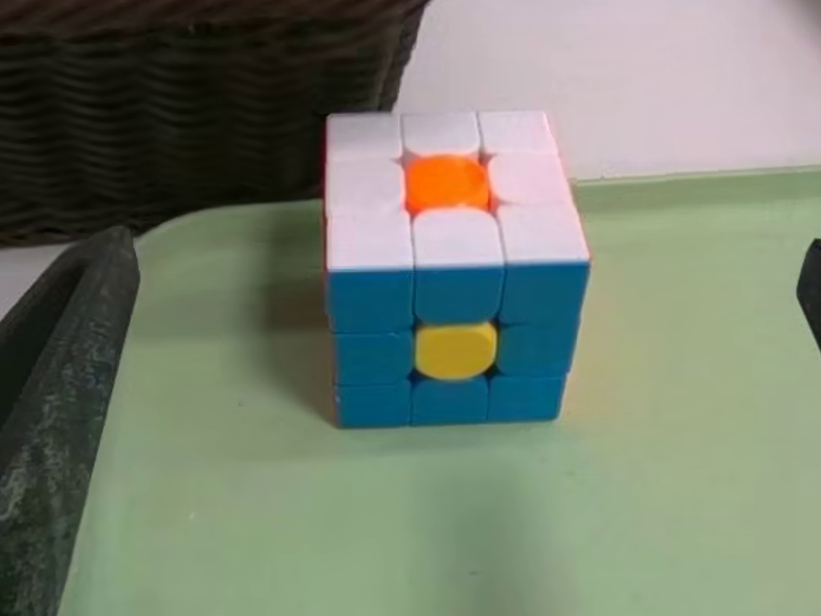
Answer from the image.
Does a 2.7 centimeters opening suffice to grasp the cube across its width?
a. Yes b. No
Answer: b. No
what is distance of the cube to the camera
a. 8.4 centimeters b. 18.5 centimeters
Answer: b. 18.5 centimeters
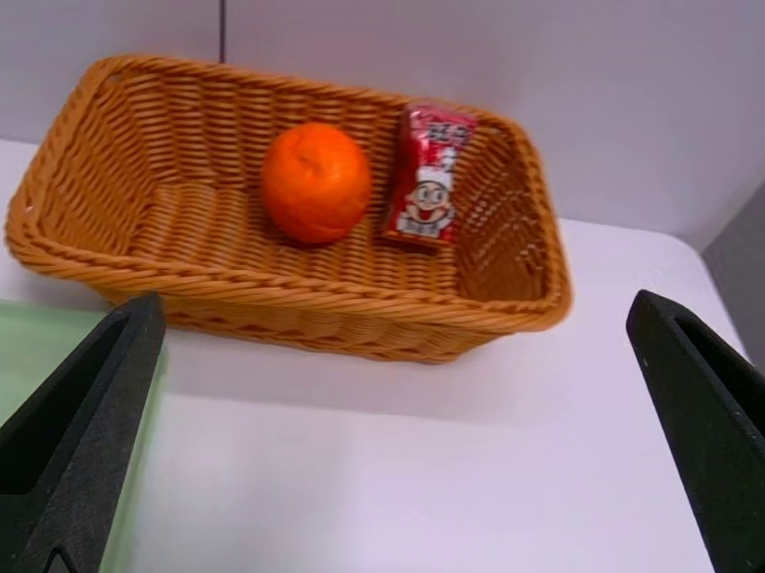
Does a 9 centimeters opening suffice to grasp the orange fruit across its width?
a. Yes b. No
Answer: a. Yes
what is distance of the orange fruit to the camera
a. 36.3 centimeters b. 22.7 centimeters
Answer: a. 36.3 centimeters
